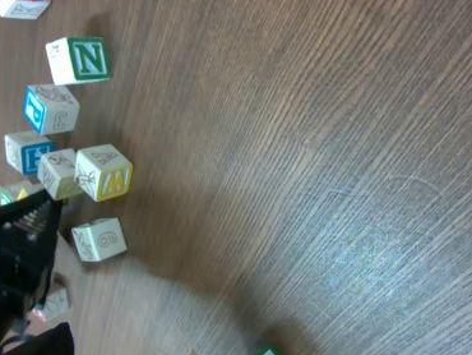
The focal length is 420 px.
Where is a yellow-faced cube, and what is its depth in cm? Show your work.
Location: (102, 165)
Opposite edges: (75, 173), (132, 173)
Size in pixels = 132 - 75 = 57 px
True size ~ 4.2 cm
Distance from the camera = focal length * true size / size in pixels = 420 * 4.2 / 57 = 30.9 cm
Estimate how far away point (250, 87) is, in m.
0.237
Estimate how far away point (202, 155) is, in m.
0.276
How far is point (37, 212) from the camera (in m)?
0.347
